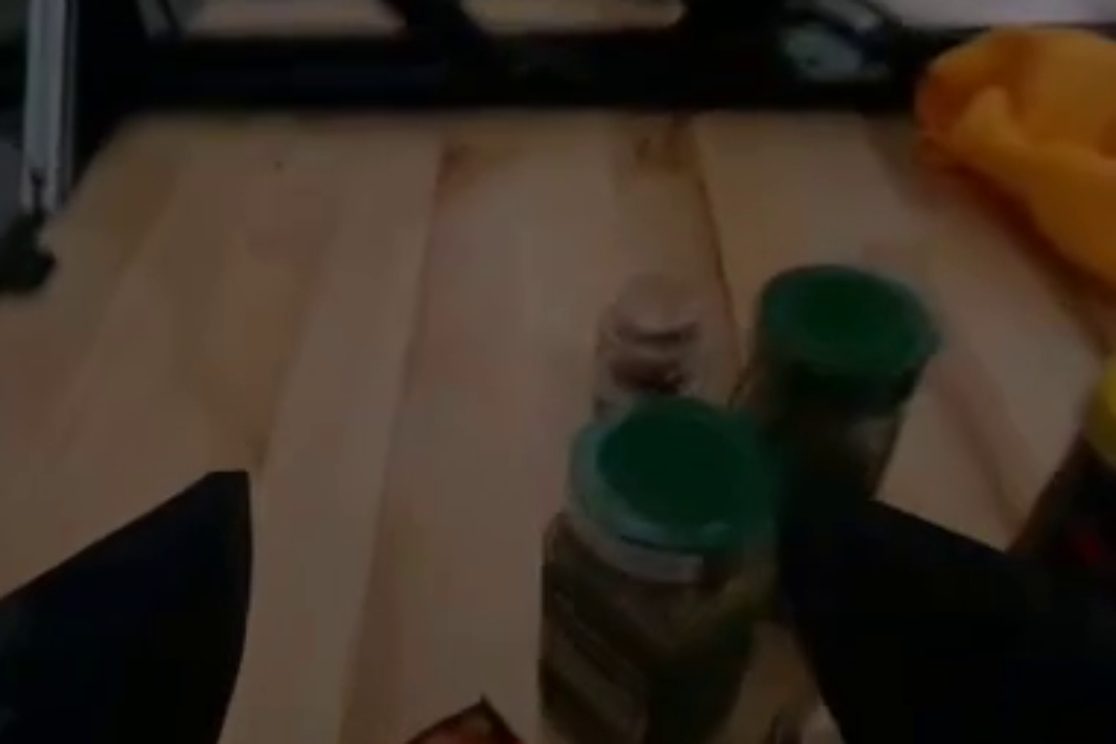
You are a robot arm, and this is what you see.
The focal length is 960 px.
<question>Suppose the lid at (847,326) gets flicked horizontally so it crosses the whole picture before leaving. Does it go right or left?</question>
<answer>left</answer>
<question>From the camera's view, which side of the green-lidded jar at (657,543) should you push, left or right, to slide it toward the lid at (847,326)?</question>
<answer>left</answer>
